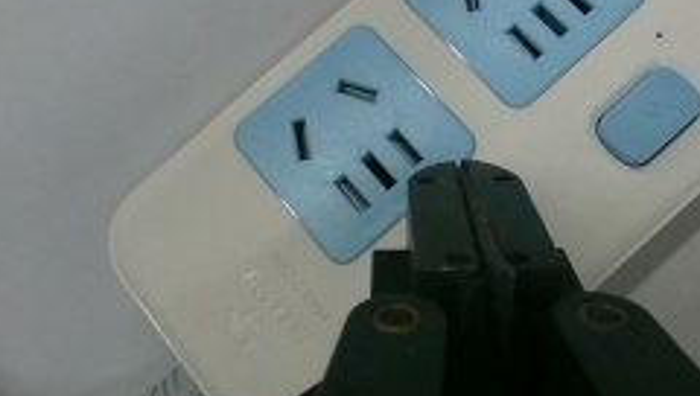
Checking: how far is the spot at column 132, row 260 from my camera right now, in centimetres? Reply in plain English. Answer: Relative to the camera, the spot at column 132, row 260 sits at a depth of 12.3 centimetres.
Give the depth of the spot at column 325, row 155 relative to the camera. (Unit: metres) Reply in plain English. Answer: The range from the camera to the spot at column 325, row 155 is 0.118 metres.
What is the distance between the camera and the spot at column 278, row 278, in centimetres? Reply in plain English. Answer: The range from the camera to the spot at column 278, row 278 is 11.6 centimetres.
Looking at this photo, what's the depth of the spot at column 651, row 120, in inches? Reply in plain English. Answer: In this image, the depth of the spot at column 651, row 120 is roughly 4.2 inches.
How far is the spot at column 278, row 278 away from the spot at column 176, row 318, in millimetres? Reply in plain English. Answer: Measured point to point, the spot at column 278, row 278 and the spot at column 176, row 318 are 20 millimetres apart.
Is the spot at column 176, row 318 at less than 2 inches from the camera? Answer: No.
